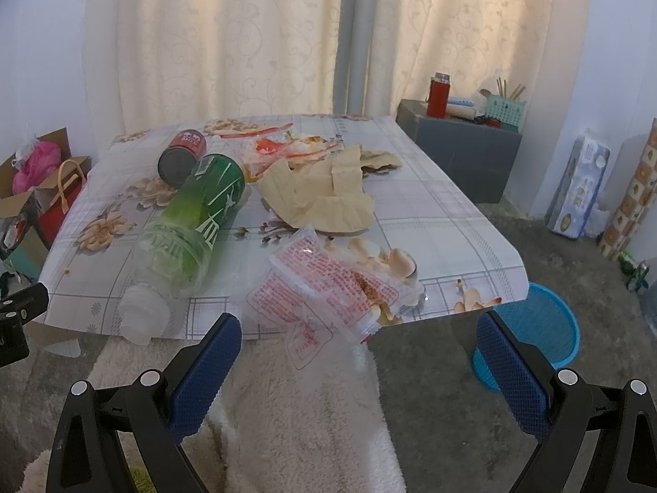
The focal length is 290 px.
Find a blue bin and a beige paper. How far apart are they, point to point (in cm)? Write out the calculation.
Blue bin: at (542, 322), depth ≈ 61.0 cm
Beige paper: at (322, 196), depth ≈ 30.1 cm
Offset across the image ≈ 56.2 cm
Depth offset = 61.0 - 30.1 = 30.9 cm
Distance = sqrt(offset across the image^2 + depth offset^2) = sqrt(56.2^2 + 30.9^2) = 64.1 cm
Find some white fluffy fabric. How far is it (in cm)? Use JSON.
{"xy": [296, 462], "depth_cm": 14.6}
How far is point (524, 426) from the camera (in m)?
0.061
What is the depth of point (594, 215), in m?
1.131
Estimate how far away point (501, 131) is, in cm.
110.0
